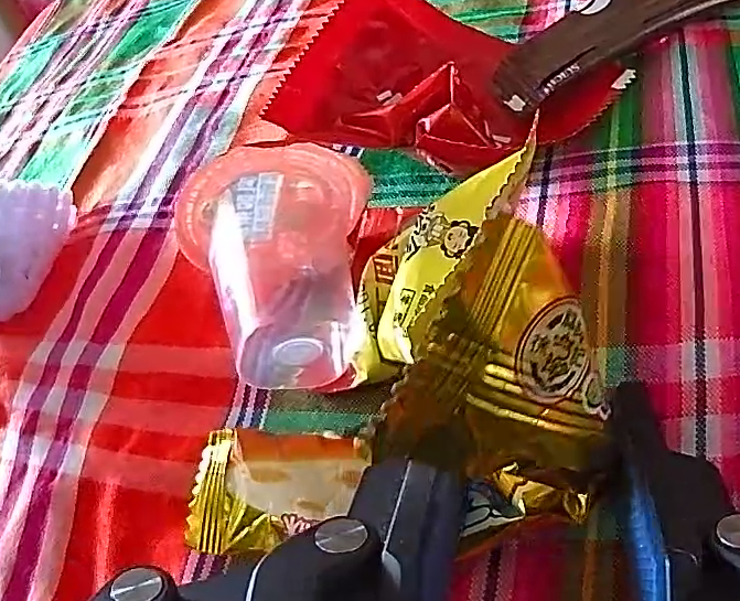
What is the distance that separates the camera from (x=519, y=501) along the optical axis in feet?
0.34

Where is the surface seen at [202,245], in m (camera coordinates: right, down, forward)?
(-0.038, -0.012, 0.151)

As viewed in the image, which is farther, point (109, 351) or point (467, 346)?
point (109, 351)

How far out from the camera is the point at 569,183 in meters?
0.16

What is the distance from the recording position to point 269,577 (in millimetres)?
75

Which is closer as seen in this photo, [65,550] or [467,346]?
[467,346]

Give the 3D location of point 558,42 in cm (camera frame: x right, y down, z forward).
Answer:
(5.1, -7.2, 17.4)

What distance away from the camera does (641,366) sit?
0.12 m

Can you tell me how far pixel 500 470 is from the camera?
0.10 meters

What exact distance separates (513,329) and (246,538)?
2.39 inches

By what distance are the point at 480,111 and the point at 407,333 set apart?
73 millimetres

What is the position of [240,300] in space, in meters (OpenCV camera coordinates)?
(-0.026, 0.000, 0.137)

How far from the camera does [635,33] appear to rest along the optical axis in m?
0.17

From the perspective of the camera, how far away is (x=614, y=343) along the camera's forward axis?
0.417 ft

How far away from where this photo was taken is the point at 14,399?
18.8 centimetres

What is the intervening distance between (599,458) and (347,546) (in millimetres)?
45

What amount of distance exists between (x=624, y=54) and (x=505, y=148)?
0.157 ft

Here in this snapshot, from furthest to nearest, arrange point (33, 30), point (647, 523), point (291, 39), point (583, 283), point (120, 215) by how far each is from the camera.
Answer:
point (33, 30)
point (291, 39)
point (120, 215)
point (583, 283)
point (647, 523)

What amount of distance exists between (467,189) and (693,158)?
61mm

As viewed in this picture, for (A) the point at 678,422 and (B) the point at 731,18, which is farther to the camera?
(B) the point at 731,18

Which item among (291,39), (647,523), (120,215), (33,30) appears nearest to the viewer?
(647,523)

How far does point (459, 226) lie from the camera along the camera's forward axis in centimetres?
12.6
